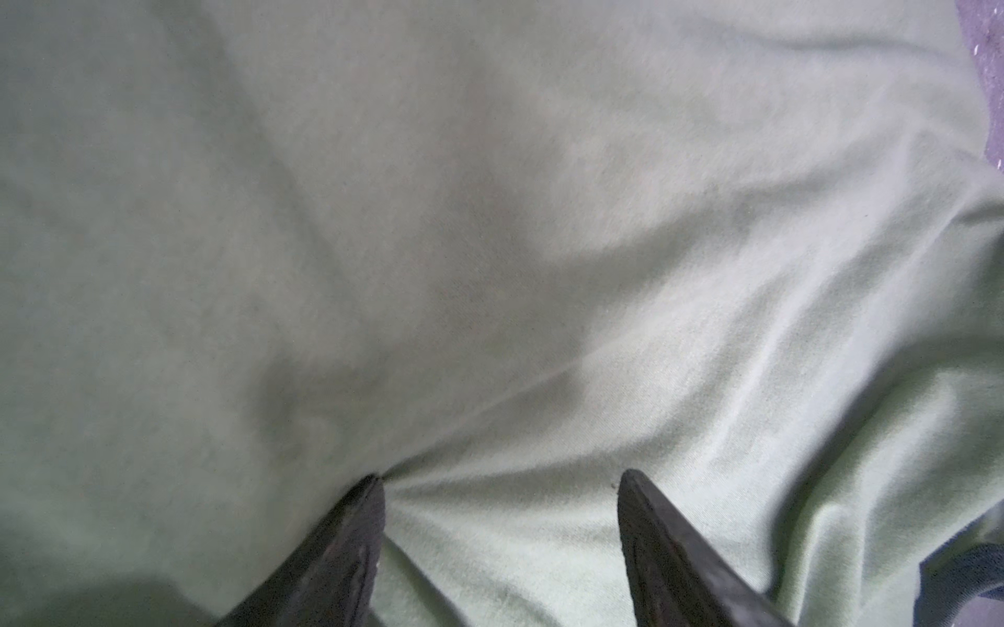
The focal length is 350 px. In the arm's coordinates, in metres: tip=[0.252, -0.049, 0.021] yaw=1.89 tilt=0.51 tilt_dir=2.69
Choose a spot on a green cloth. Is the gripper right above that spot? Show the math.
Green cloth: at (488, 218)
Where the gripper would land: (478, 469)
Error right in the image ≈ 0.002 m
Error up in the image ≈ 0.072 m
Image right, in the arm's axes = (cos(yaw), sin(yaw)) = (cos(1.89), sin(1.89)) = (-0.314, 0.949)
Image up, in the arm's axes = (-sin(yaw), cos(yaw)) = (-0.949, -0.314)
Move = error right · image right + error up · image up = 0.002 · (-0.314, 0.949) + 0.072 · (-0.949, -0.314) = (-0.069, -0.021) m
New position = tip + move = (0.252, -0.049) + (-0.069, -0.021) = (0.183, -0.070) m
Length of the move = √((-0.069)² + (-0.021)²) = 0.072 m
Lined up (within 0.02 m)? 0.072 ≥ 0.02, so no
